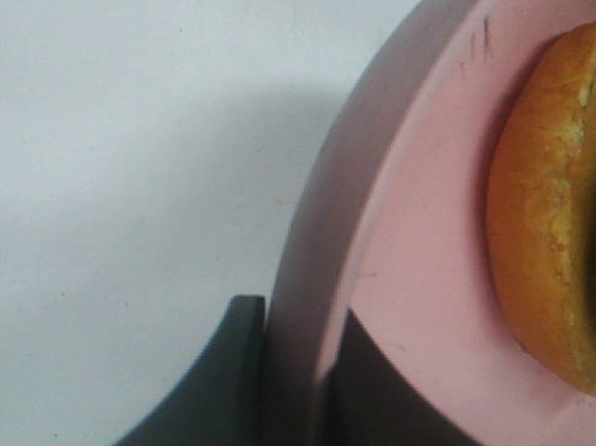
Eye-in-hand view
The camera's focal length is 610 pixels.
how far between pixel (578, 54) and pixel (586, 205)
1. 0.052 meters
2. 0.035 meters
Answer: 2.
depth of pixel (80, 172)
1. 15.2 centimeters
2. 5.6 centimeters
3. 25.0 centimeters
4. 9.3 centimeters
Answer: 3.
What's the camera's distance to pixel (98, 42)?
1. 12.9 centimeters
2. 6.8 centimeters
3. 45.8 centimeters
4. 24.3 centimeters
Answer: 4.
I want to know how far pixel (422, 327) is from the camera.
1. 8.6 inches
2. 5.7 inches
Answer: 2.
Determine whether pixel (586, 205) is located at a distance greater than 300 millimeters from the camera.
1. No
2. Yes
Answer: 1.
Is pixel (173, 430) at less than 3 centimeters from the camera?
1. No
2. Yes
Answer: 1.
